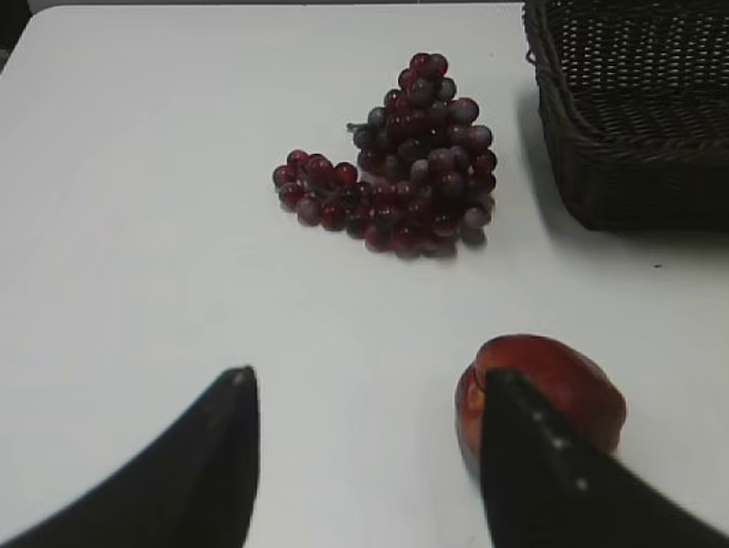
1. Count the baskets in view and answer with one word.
One
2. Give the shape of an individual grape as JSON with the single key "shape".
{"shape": "round"}
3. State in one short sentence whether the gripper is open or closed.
The gripper is open.
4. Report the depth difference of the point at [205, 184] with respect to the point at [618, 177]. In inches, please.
About 3.3 in.
